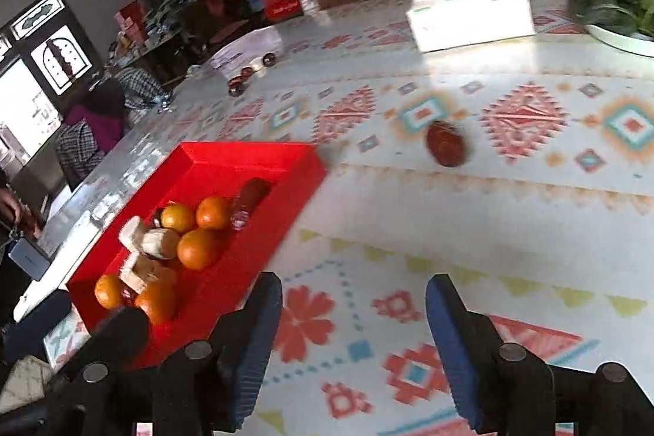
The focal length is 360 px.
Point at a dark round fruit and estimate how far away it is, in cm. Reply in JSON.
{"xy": [443, 141], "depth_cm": 24.4}
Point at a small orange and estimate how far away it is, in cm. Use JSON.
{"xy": [175, 215], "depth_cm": 30.9}
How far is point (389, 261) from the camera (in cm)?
21.8
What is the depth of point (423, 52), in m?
0.40
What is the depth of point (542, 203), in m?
0.20
